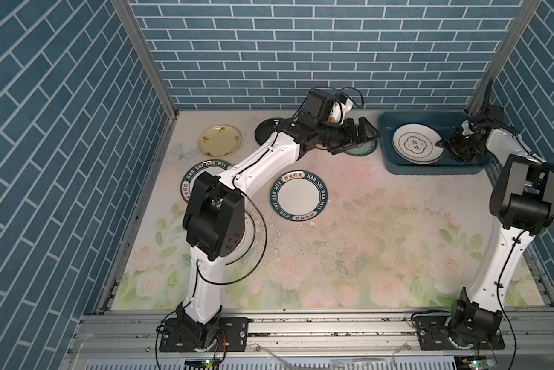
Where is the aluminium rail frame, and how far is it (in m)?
(286, 351), 0.740 m
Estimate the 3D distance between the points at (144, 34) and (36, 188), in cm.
58.8
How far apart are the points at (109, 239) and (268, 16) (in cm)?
81.2
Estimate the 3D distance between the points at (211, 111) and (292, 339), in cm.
87.0
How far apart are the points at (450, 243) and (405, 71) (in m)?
0.601
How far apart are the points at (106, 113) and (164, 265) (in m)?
0.457
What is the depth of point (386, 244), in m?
0.901
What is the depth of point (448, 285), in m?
0.834
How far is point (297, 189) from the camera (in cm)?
101.9
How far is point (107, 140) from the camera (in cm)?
88.4
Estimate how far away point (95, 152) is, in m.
0.834
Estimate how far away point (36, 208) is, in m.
0.651
